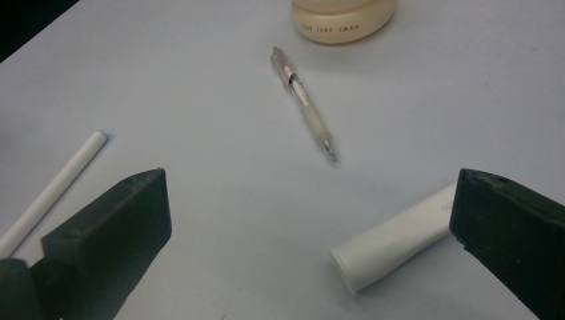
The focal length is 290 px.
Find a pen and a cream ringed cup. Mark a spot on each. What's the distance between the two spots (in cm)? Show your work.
Pen: at (304, 104), depth ≈ 23.8 cm
Cream ringed cup: at (342, 19), depth ≈ 25.0 cm
Difference across the image ≈ 8.4 cm
Depth difference = 25.0 - 23.8 = 1.2 cm
Straight-line distance = sqrt(difference across the image^2 + depth difference^2) = sqrt(8.4^2 + 1.2^2) = 8.5 cm
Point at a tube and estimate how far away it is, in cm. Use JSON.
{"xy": [393, 244], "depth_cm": 14.2}
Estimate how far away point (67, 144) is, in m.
0.30
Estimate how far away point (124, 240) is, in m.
0.07
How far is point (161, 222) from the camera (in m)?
0.09
